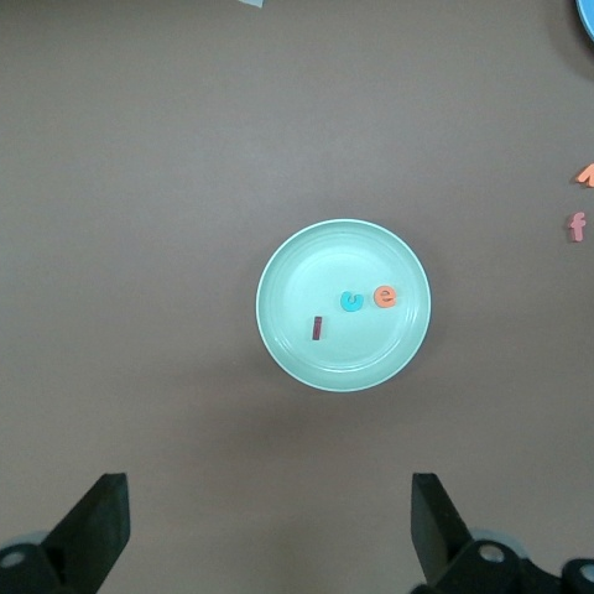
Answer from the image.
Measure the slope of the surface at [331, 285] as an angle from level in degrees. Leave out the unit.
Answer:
1
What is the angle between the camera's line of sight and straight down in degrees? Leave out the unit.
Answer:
7
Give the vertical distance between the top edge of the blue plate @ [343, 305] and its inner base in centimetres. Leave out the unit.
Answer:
2.1
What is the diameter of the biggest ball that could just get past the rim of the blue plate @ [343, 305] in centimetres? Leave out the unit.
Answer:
18.6
